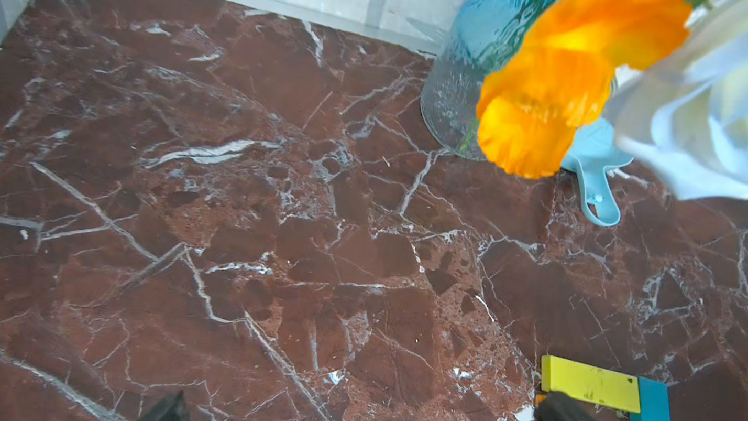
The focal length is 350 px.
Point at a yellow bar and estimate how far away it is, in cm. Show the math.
Location: (591, 385)
Edge pixels: (541, 371), (638, 396)
Span in pixels = √((638 - 541)² + (396 - 371)²) = 100 px
Actual span ≈ 9.3 cm
Distance = focal length × actual span / span in pixels = 350 × 9.3 / 100 = 32.6 cm
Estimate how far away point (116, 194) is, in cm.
31.5
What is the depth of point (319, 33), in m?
0.421
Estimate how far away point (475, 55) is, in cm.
31.4
